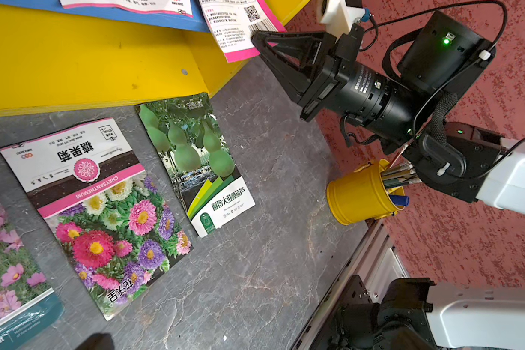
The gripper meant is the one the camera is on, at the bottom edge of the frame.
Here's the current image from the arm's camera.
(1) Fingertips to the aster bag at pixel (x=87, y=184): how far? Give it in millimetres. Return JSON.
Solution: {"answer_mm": 263}
